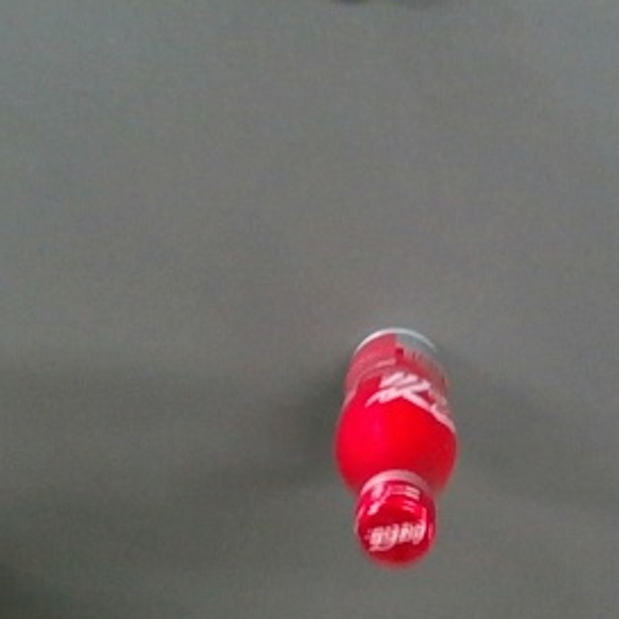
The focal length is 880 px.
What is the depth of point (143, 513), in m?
0.500
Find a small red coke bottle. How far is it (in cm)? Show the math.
Location: (395, 447)
Opposite edges: (336, 447), (456, 447)
Span in the image = 456 - 336 = 120 px
Actual span ≈ 4.7 cm
Distance from the camera = focal length * actual span / span in the image = 880 * 4.7 / 120 = 34.5 cm
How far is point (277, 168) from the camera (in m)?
0.435
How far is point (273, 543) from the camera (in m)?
0.508
